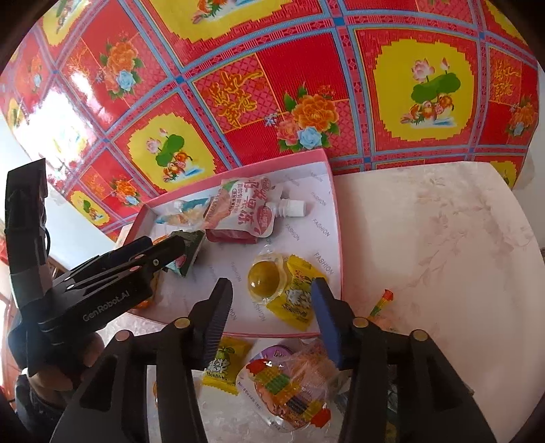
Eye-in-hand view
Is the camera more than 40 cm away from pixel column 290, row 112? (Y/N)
N
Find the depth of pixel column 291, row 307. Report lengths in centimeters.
13.5 cm
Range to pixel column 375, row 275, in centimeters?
14.2 cm
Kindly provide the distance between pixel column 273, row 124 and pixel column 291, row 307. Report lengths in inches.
6.5 in
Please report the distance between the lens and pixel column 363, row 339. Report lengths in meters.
0.065 m
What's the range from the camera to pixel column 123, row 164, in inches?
9.2 in
